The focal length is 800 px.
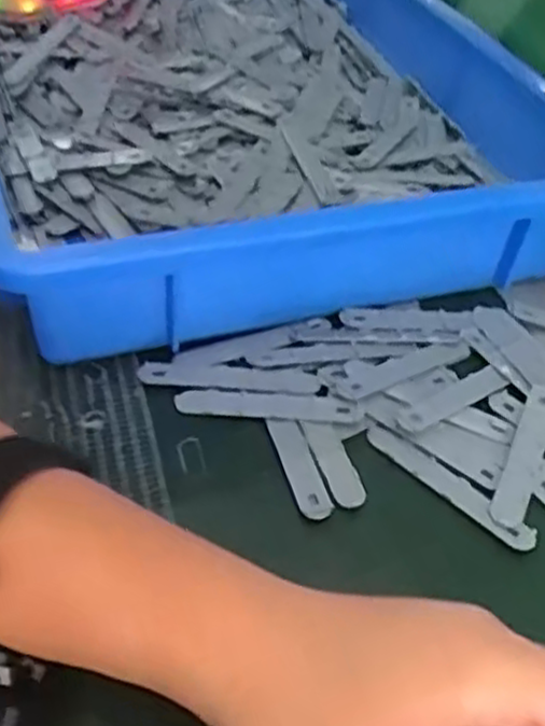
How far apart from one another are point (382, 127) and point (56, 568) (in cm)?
45.2

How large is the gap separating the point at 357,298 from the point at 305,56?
0.329 meters

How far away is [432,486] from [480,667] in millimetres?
153

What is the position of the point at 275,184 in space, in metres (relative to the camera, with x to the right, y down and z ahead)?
(0.002, -0.116, 0.530)

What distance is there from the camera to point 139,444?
1.296 feet

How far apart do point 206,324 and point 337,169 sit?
0.596 feet

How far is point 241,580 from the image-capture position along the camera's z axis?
0.269 meters

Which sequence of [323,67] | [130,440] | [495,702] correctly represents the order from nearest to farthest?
[495,702] < [130,440] < [323,67]

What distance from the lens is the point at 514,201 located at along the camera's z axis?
1.415 ft

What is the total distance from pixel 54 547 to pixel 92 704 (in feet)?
0.251

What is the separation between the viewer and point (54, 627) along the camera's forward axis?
25.5 cm

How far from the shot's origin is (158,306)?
0.400 metres

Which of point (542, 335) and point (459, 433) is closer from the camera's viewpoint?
point (459, 433)

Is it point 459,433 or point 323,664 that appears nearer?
point 323,664

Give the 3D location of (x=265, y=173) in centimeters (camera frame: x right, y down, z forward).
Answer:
(-0.5, -12.5, 53.9)

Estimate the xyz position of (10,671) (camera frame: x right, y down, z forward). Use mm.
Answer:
(-93, 109, 277)

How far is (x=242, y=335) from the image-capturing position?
453 millimetres

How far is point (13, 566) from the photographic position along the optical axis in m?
0.248

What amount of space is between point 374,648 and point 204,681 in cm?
5.4

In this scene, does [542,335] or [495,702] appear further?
[542,335]

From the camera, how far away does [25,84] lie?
598 mm

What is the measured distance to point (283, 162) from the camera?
1.807ft

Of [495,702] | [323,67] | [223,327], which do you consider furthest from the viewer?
[323,67]
